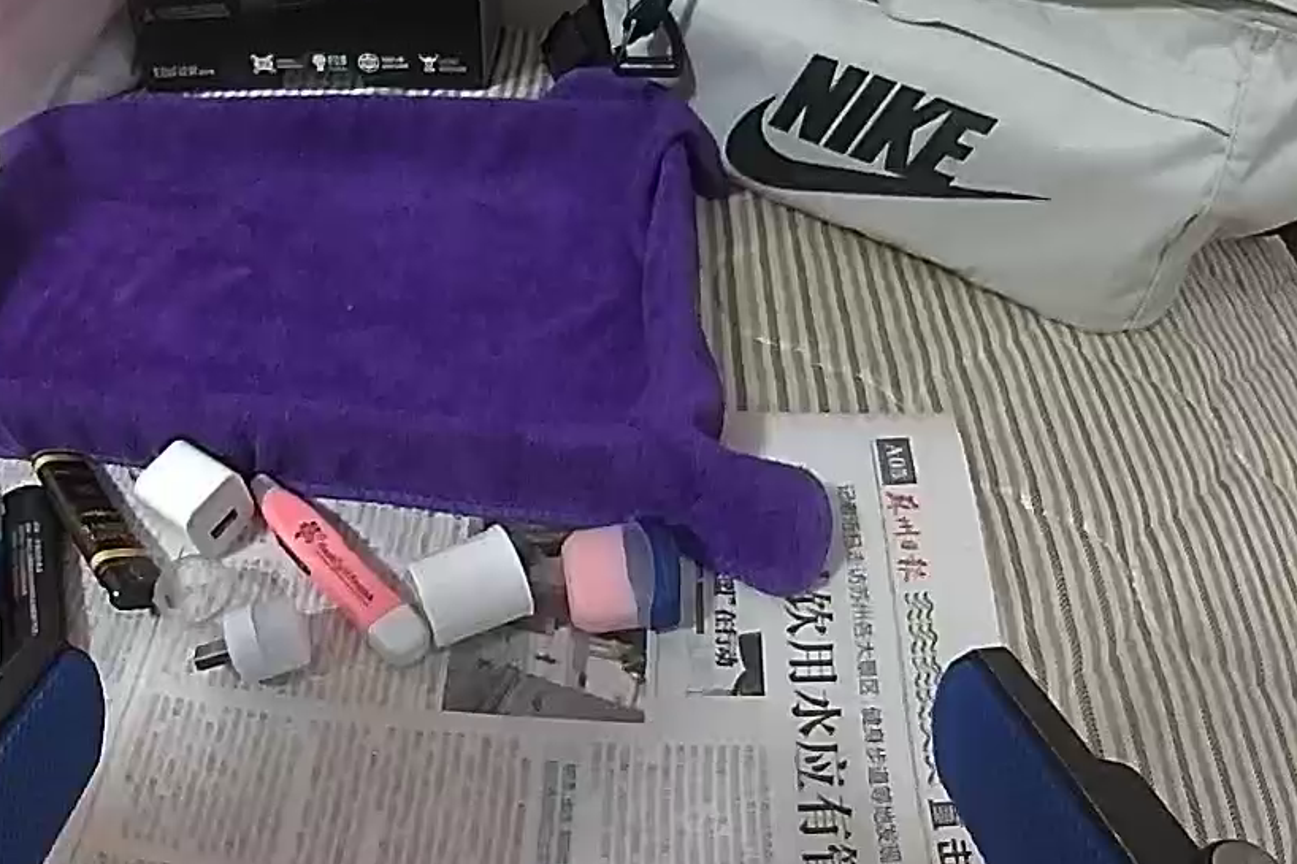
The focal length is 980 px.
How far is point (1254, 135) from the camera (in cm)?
29.4
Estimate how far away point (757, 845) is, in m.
0.238
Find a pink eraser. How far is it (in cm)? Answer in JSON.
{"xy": [600, 582], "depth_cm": 28.7}
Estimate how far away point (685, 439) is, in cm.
29.5
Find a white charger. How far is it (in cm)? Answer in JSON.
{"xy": [186, 490], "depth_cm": 30.5}
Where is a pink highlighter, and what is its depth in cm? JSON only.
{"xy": [309, 539], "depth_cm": 30.7}
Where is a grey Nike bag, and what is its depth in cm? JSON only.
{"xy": [944, 24], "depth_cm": 34.8}
